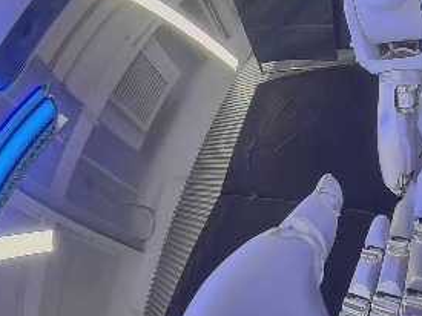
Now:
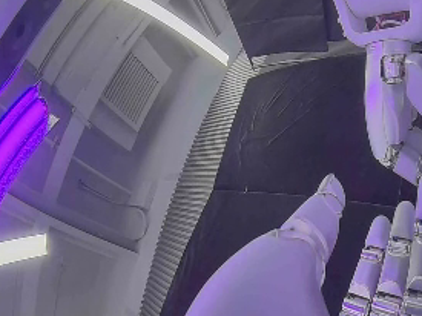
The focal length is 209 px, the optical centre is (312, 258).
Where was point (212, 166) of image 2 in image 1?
[220, 170]
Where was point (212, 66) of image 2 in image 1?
[221, 70]
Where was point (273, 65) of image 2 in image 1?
[283, 71]
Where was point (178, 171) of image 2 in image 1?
[186, 173]
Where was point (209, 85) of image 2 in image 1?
[218, 88]
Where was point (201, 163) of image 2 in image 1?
[209, 166]
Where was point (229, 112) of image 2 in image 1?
[238, 117]
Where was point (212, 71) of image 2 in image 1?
[221, 75]
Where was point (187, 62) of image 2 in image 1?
[197, 64]
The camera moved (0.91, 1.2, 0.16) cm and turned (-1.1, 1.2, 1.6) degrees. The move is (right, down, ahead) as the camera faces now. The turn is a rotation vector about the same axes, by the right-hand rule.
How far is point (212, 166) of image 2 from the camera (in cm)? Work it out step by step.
In image 1: (220, 170)
Lens distortion: too large to triangulate
Estimated depth ≈ 127.2 cm
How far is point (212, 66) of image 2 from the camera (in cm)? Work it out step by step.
In image 1: (221, 70)
Lens distortion: too large to triangulate
Estimated depth ≈ 174.7 cm
